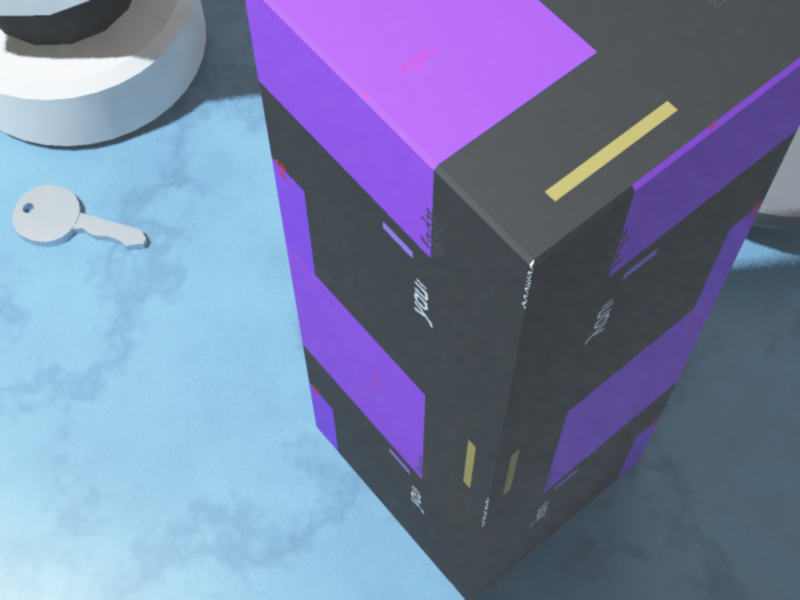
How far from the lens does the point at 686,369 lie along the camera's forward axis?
406mm

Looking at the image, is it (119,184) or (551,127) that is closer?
(551,127)

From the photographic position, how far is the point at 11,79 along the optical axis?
41.7 cm

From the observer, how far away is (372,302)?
0.266 m

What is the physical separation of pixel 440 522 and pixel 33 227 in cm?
18.2

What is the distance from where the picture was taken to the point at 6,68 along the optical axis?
0.419 m

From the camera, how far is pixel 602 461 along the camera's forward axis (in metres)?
0.348

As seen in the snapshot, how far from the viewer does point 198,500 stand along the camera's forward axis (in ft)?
1.269

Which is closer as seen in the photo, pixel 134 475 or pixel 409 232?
pixel 409 232

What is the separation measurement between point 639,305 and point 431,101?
0.071 meters

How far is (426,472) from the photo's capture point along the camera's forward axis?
0.317 meters

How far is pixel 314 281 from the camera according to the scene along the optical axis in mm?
294

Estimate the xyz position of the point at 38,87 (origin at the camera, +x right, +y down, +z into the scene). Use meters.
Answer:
(-0.119, -0.070, 0.417)

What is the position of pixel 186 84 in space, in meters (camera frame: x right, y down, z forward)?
(-0.076, -0.077, 0.451)

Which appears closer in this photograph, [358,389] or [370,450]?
[358,389]

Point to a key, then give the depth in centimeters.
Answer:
(65,220), 42.8 centimeters

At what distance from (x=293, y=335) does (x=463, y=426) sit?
0.154 meters
